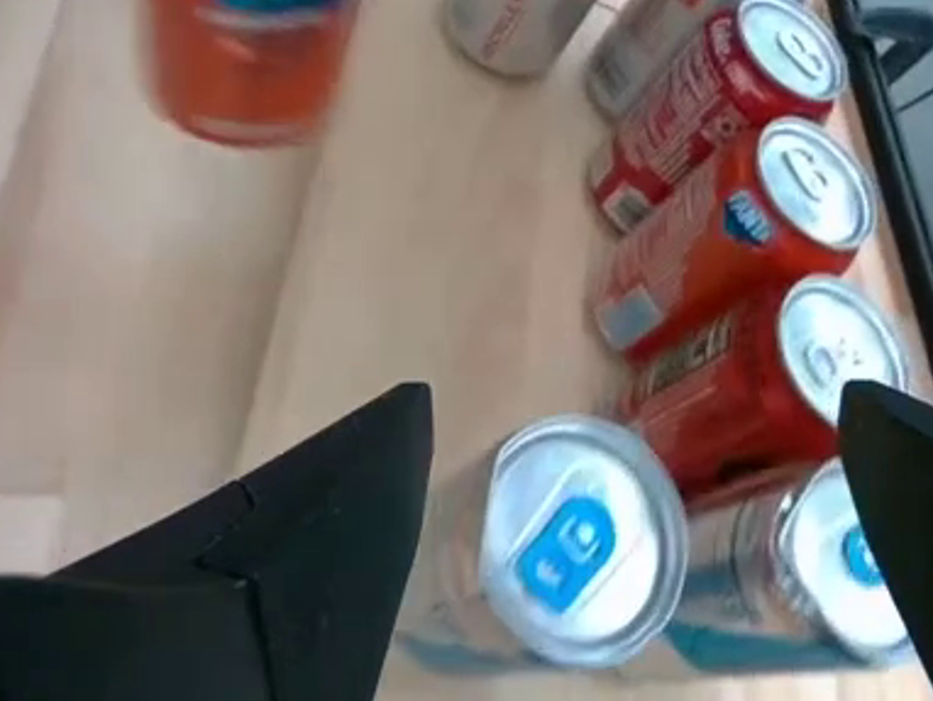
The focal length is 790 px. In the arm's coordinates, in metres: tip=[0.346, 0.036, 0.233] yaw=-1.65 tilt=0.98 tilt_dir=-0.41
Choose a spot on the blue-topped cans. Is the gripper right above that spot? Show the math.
Blue-topped cans: pixel (572, 543)
Where the gripper would land: (477, 520)
Offset right in the image ≈ 0.021 m
Offset up in the image ≈ -0.002 m
Image right, in the arm's axes = (cos(yaw), sin(yaw)) = (cos(-1.65), sin(-1.65)) = (-0.079, -0.997)
Image up, in the arm's axes = (-sin(yaw), cos(yaw)) = (0.997, -0.079)
Move = offset right · image right + offset up · image up = 0.021 · (-0.079, -0.997) + (-0.002) · (0.997, -0.079) = (-0.004, -0.021) m
Goal = tip + move = (0.346, 0.036) + (-0.004, -0.021) = (0.342, 0.015) m
Distance to move = √((-0.004)² + (-0.021)²) = 0.021 m
Lined up (within 0.02 m)? 0.021 ≥ 0.02, so no
